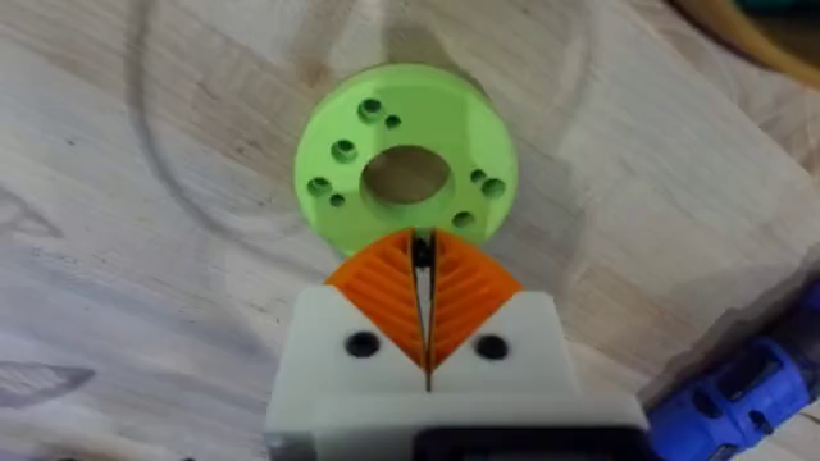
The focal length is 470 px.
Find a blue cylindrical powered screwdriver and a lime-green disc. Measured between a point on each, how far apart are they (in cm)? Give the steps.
Blue cylindrical powered screwdriver: at (727, 409), depth ≈ 25.9 cm
Lime-green disc: at (402, 104), depth ≈ 16.6 cm
Gap in the image plane ≈ 22.9 cm
Depth gap = 25.9 - 16.6 = 9.3 cm
Straight-line distance = sqrt(gap in the image plane^2 + depth gap^2) = sqrt(22.9^2 + 9.3^2) = 24.7 cm
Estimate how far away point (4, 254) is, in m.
0.22
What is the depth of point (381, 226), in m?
0.20
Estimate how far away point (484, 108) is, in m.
0.17
